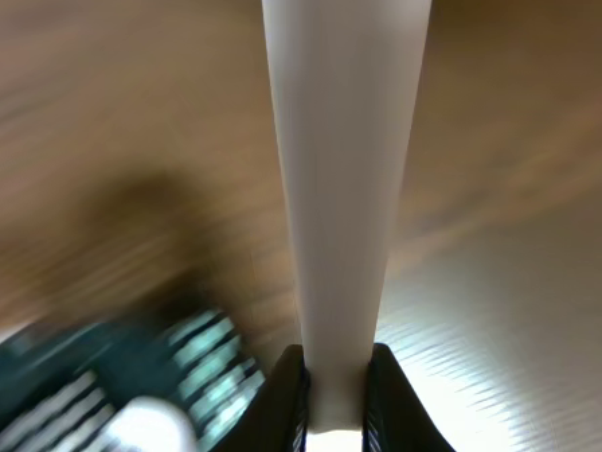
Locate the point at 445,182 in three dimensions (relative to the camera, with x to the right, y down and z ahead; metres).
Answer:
(0.079, -0.024, 0.233)

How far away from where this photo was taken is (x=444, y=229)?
0.779ft

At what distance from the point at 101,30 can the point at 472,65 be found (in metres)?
0.219

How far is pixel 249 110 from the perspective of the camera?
0.838 ft

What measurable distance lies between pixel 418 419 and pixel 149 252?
0.249 m

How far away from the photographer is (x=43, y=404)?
0.854 feet

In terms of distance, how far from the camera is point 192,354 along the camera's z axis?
0.288 meters

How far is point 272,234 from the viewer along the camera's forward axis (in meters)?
0.263

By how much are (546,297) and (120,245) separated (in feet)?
0.851

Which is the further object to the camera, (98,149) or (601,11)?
(98,149)

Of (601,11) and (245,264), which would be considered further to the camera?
(245,264)

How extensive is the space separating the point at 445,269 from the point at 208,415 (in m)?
0.180

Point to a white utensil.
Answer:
(348, 180)

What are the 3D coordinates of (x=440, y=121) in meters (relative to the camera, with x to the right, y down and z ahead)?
(0.075, -0.056, 0.229)

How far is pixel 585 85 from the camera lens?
0.685 ft

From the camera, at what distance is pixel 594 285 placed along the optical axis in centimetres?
22.2

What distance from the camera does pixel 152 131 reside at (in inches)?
10.73
